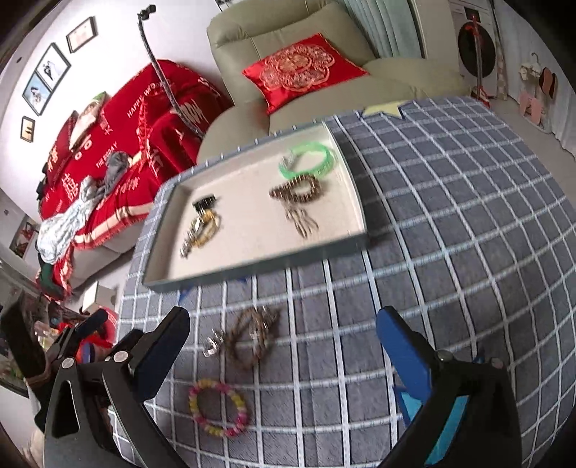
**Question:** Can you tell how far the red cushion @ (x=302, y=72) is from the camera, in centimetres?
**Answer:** 63.1

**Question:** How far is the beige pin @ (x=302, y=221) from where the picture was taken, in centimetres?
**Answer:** 24.5

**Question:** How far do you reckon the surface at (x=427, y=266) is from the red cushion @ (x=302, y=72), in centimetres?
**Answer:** 80.5

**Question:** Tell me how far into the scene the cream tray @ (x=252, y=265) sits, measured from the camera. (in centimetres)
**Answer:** 21.0

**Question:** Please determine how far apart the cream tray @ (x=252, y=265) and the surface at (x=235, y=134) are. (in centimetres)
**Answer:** 55.6

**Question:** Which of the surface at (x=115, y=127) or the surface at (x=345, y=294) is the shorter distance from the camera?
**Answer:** surface at (x=345, y=294)

